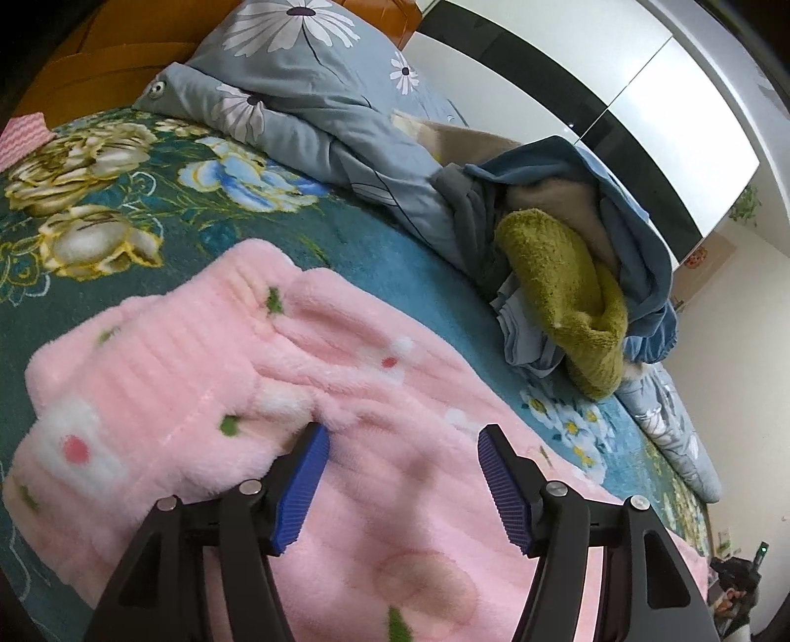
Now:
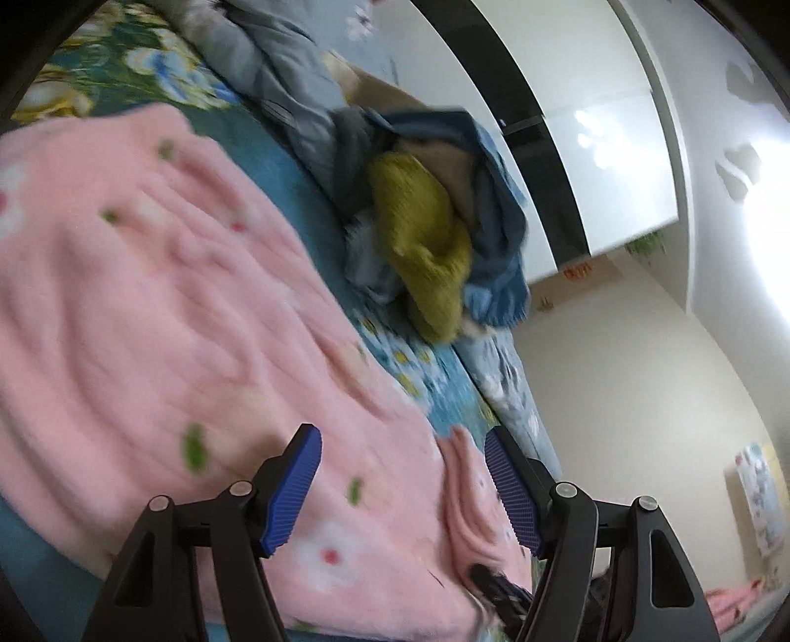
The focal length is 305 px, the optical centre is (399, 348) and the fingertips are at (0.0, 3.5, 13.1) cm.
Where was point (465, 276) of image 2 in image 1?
[626, 331]
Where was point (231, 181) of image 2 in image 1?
[367, 316]
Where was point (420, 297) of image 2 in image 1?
[585, 364]
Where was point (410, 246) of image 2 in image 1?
[566, 314]
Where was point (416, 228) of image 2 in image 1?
[566, 292]
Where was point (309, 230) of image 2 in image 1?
[456, 318]
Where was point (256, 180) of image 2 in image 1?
[382, 280]
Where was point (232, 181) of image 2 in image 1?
[367, 315]
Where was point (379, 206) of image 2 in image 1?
[519, 274]
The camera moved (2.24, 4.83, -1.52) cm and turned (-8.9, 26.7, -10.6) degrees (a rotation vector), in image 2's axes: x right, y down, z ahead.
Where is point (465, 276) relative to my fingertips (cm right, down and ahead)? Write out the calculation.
Same point in image 1: (626, 331)
Lens distortion: too large to triangulate
Depth ≈ 32.1 cm
Right of the camera ≈ 7.2 cm
Down from the camera ≈ -7.9 cm
From the fingertips = (right, down, depth) - fingertips = (7.2, -7.9, 32.1) - (0.0, 3.5, 13.1) = (7.2, -11.4, 19.0) cm
Is that point where the fingertips would close? no
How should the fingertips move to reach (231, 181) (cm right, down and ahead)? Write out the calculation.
Same point in image 1: (367, 316)
Lens distortion: too large to triangulate
Depth ≈ 13.0 cm
Right of the camera ≈ -9.2 cm
Down from the camera ≈ -9.1 cm
From the fingertips = (right, down, depth) - fingertips = (-9.2, -9.1, 13.0) - (0.0, 3.5, 13.1) = (-9.2, -12.6, -0.1) cm
Is that point where the fingertips would close? no
